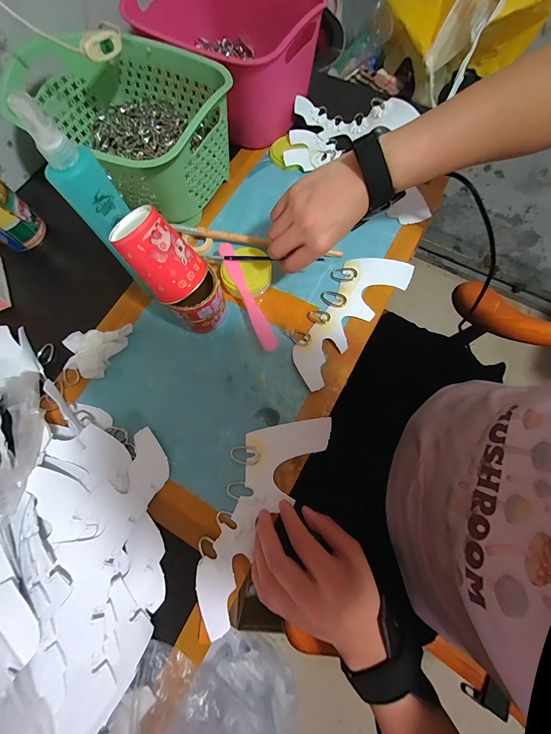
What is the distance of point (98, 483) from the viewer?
0.298 meters

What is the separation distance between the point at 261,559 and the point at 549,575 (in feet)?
0.685

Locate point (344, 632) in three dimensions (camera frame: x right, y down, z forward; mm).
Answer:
(57, 221, 247)

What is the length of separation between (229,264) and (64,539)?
1.128ft

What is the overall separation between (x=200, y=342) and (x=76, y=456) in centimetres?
18.3

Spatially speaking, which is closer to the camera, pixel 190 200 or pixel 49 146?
pixel 49 146

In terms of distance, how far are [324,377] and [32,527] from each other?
0.327 meters

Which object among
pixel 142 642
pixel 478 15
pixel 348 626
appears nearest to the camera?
pixel 348 626

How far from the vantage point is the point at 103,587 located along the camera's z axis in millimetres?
274

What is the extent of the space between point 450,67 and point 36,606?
1.203 metres

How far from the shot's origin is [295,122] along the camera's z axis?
1.443 ft

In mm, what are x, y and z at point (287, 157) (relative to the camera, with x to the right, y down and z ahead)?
(17, -328, 418)

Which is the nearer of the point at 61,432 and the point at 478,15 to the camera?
the point at 61,432

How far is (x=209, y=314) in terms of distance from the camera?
32.0 centimetres

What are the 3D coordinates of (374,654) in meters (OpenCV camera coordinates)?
(0.084, 0.244, 0.254)

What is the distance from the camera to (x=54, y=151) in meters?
0.199

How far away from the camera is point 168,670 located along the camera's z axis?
0.893 feet

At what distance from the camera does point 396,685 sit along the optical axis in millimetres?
251

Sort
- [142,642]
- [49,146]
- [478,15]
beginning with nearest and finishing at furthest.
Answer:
[49,146] → [142,642] → [478,15]

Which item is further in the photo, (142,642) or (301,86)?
(301,86)

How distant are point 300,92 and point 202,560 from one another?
654 mm

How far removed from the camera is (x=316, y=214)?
27.0 cm

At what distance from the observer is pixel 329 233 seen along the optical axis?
275 millimetres
